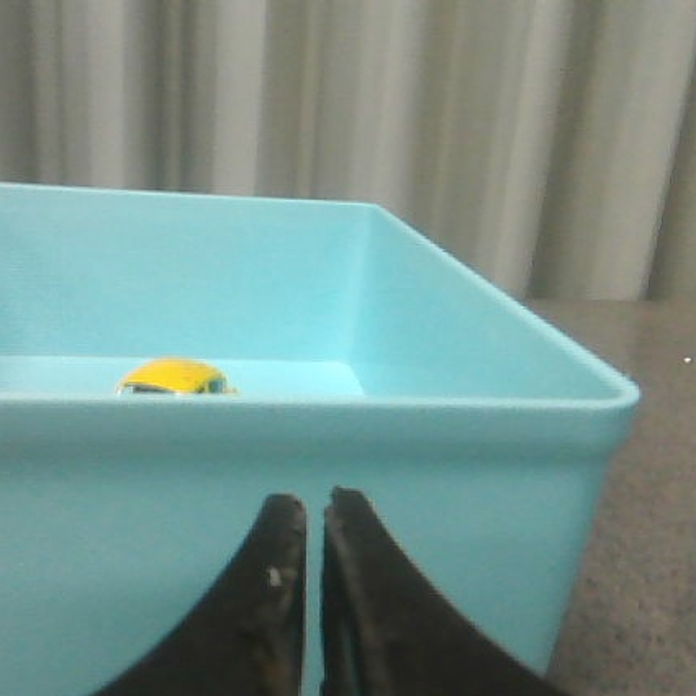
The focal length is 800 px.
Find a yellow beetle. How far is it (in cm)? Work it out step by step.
Location: (176, 382)
Endpoints: (125, 375), (225, 375)
Size in pixels = 225 − 125 = 100 px
Actual size ≈ 4.7 cm
Distance = focal length × actual size / size in pixels = 800 × 4.7 / 100 = 37.6 cm
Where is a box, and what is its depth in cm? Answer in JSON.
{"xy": [198, 559], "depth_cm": 19.3}
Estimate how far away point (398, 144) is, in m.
0.661
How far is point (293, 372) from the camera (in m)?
0.480
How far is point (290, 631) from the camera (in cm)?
7.7
